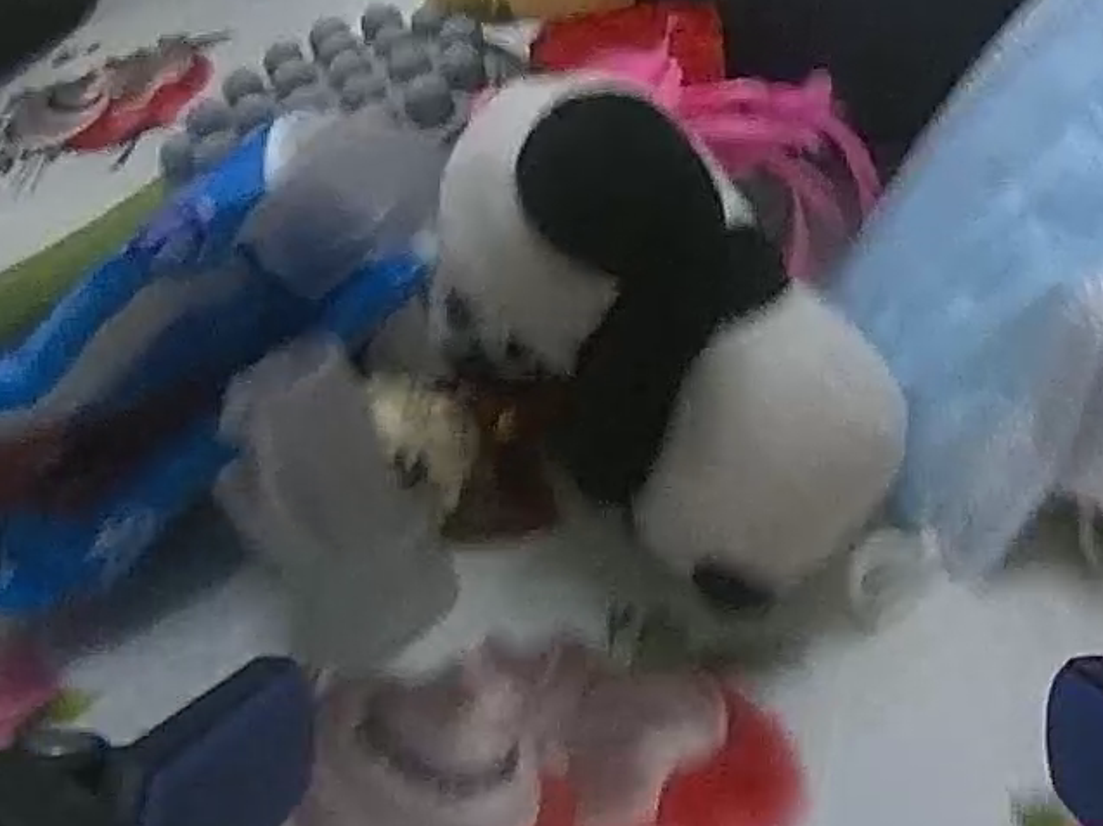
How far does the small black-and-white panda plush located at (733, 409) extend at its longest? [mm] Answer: 104 mm
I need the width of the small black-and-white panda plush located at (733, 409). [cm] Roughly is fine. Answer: 5 cm
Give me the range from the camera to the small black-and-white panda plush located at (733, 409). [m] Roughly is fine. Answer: 0.23 m
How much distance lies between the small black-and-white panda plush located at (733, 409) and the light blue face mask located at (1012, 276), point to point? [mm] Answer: 66 mm
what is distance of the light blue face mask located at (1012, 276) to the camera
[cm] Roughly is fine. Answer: 25 cm
